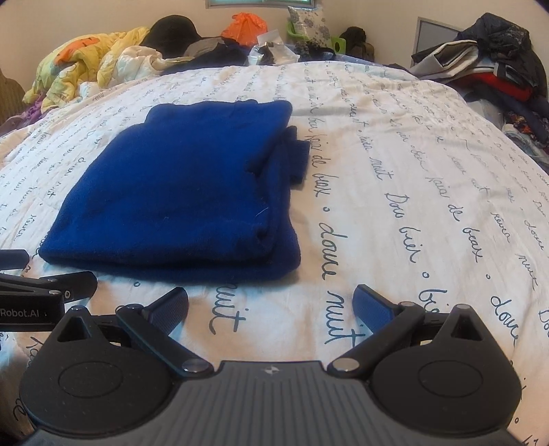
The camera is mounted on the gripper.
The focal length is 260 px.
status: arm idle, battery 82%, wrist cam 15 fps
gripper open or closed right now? Open
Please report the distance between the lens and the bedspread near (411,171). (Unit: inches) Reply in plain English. The bedspread near (411,171) has a depth from the camera of 10.2 in.
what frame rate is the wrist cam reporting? 15 fps
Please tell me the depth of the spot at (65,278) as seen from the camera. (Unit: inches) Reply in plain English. The camera is separated from the spot at (65,278) by 4.7 in.
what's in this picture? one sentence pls A wrist camera view of a folded dark blue cloth on a white patterned bedspread, with black gripper fingers at the bottom and piles of clothes and bags in the background.
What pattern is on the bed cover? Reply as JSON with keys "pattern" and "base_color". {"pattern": "small dark squiggly marks in rows", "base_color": "white"}
